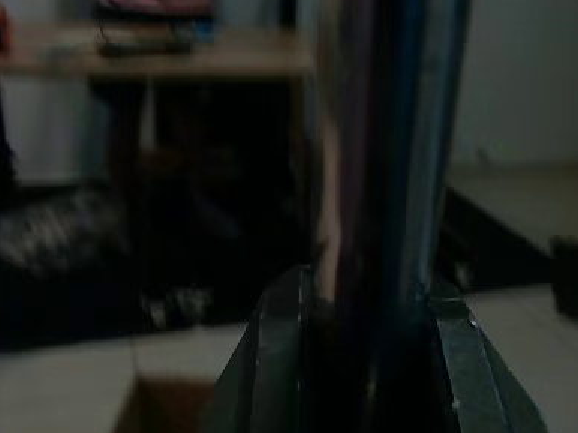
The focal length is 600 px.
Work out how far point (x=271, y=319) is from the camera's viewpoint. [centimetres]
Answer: 8.2 centimetres
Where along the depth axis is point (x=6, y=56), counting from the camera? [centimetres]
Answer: 107.2 centimetres
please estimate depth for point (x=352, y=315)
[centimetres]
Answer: 7.7 centimetres
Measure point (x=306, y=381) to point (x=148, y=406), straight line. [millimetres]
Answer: 1039 millimetres
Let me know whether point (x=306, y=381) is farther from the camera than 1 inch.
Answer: yes
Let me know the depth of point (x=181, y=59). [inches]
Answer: 45.3 inches
